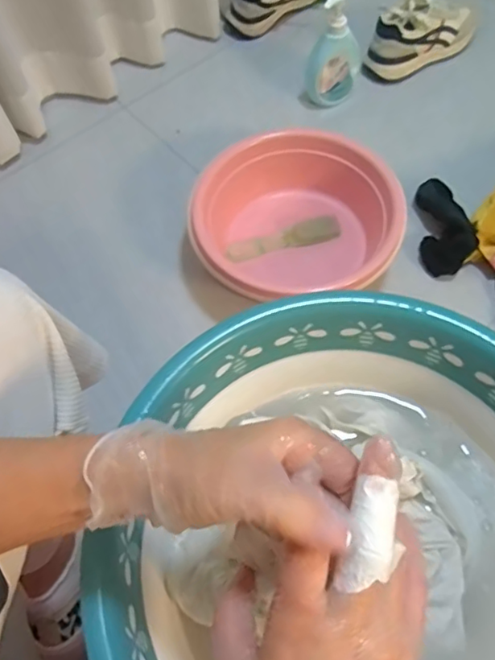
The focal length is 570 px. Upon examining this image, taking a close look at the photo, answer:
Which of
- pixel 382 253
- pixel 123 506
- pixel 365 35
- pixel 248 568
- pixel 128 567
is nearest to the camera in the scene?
pixel 123 506

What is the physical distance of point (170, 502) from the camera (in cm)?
26.8

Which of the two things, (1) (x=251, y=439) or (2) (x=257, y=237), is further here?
(2) (x=257, y=237)

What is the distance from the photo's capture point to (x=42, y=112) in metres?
1.09

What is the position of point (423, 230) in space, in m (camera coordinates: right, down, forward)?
(0.297, -0.168, 0.953)

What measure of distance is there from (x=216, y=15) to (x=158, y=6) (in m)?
0.12

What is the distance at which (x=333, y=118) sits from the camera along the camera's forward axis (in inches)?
43.49

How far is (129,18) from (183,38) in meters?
0.12

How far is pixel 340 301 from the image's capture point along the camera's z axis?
46.6cm

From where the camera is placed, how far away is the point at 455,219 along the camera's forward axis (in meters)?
0.92

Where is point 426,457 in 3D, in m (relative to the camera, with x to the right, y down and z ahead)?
(0.154, 0.110, 0.497)

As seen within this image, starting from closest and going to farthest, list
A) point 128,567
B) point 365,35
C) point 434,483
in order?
1. point 128,567
2. point 434,483
3. point 365,35

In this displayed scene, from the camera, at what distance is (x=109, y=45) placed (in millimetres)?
1130

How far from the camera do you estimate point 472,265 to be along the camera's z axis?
0.92m

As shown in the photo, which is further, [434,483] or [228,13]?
[228,13]

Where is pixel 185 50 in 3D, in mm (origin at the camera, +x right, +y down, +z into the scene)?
(-132, -594, 1181)

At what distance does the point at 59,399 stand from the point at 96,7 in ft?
3.19

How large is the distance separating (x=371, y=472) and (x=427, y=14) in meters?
1.09

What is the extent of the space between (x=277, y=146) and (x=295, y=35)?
0.49m

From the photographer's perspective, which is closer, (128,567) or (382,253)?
(128,567)

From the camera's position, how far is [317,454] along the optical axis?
284mm

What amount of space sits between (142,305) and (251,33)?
680 mm

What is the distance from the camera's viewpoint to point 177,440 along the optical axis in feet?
0.94
